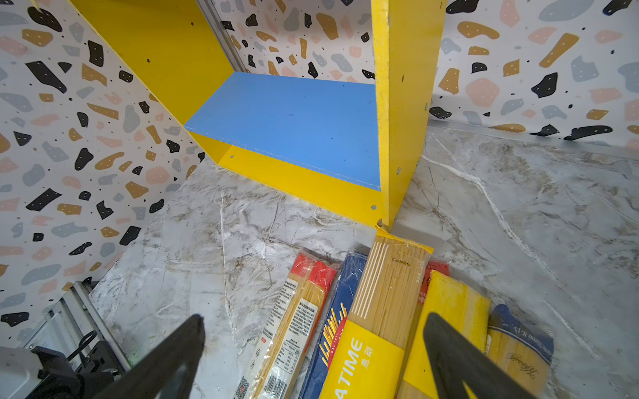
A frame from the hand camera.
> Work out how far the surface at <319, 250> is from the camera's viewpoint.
44.1 centimetres.
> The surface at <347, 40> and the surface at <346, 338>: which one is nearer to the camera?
The surface at <346, 338>.
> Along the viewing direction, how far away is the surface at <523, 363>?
26.0 centimetres.
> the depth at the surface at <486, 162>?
43.5 centimetres.
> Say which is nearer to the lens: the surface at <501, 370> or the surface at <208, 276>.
The surface at <501, 370>.
